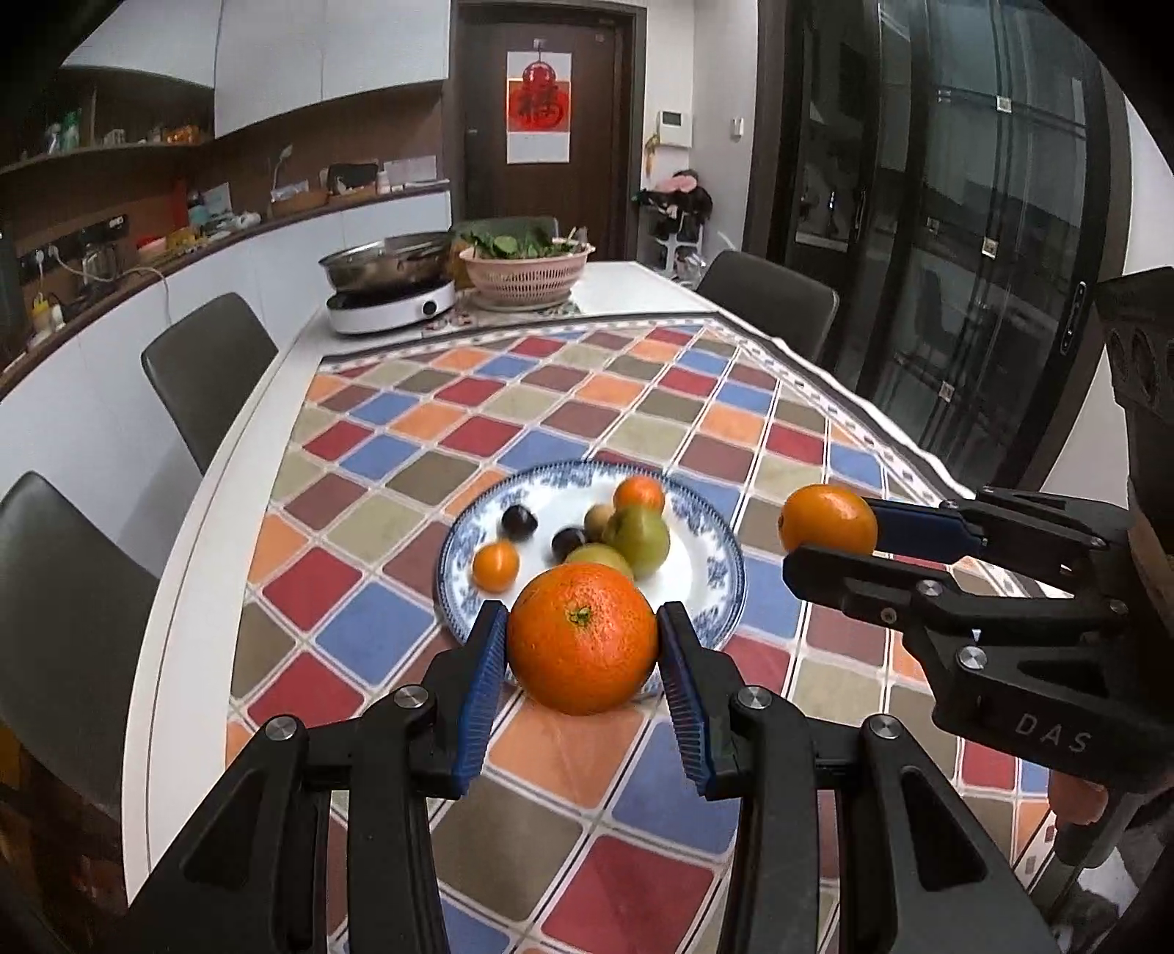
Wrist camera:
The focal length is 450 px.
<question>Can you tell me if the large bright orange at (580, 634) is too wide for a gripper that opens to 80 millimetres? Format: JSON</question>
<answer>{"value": false}</answer>
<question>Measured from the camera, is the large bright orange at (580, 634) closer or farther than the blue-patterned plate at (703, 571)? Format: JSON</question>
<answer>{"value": "closer"}</answer>
